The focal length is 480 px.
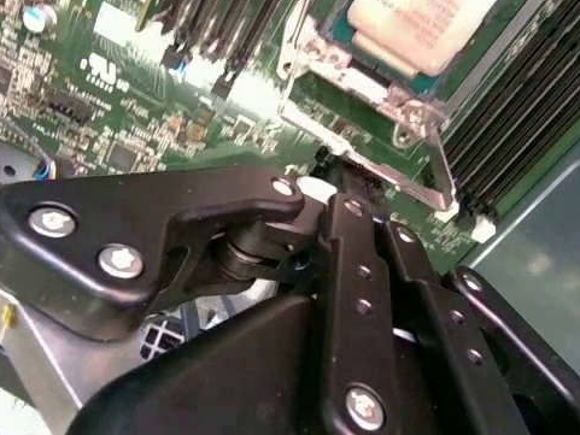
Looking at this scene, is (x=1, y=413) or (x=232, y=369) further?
(x=1, y=413)

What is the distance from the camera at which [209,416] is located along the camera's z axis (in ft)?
0.205

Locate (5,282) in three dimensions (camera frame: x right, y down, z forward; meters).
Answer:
(-0.042, 0.010, 0.073)

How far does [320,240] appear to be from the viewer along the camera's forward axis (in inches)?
4.46

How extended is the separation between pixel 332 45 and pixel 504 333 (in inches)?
4.74

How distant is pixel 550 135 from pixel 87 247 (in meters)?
0.186

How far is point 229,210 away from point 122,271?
3.4cm

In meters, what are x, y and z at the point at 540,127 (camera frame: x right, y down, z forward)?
(0.104, -0.037, 0.192)

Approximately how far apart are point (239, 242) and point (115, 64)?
0.400 ft

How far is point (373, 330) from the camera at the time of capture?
0.081 metres

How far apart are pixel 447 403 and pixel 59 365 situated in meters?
0.061

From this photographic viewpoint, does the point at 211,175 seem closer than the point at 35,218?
No

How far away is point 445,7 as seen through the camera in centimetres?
16.5

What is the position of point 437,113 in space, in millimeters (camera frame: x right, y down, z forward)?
(60, -42, 192)

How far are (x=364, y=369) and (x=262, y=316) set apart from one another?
0.071 feet

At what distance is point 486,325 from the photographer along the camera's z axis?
11.2 centimetres

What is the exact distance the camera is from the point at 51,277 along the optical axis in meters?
0.069

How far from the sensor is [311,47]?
17.9cm

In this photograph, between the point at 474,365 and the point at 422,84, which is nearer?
the point at 474,365

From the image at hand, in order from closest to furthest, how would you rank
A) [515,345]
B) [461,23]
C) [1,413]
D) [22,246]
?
[22,246] < [515,345] < [461,23] < [1,413]

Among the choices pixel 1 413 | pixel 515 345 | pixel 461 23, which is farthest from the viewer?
pixel 1 413

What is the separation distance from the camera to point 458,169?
7.97 inches

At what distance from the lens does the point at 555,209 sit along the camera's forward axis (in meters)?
0.194
